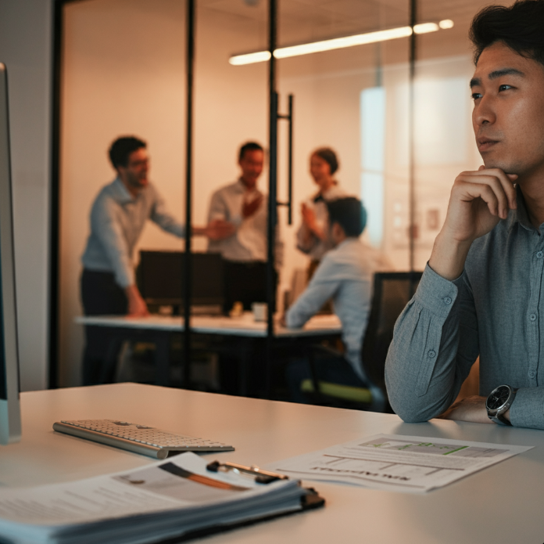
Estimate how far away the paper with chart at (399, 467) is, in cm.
100.5
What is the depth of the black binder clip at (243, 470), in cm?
84.1
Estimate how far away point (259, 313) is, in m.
4.016
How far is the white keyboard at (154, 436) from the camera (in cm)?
111.9
